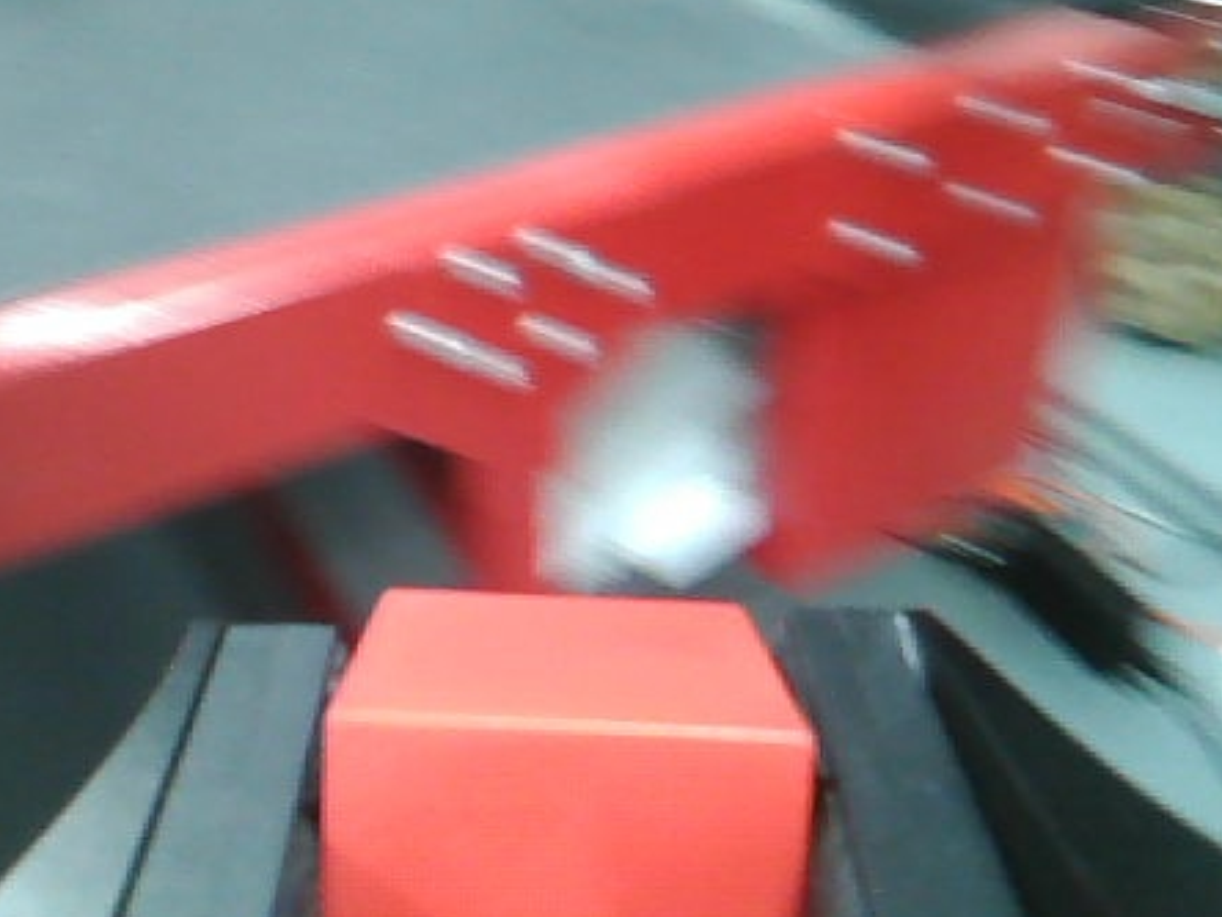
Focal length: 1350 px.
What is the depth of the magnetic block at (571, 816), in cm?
9.1
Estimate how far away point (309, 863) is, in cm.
8.9
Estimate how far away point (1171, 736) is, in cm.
127.5
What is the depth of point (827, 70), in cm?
77.5
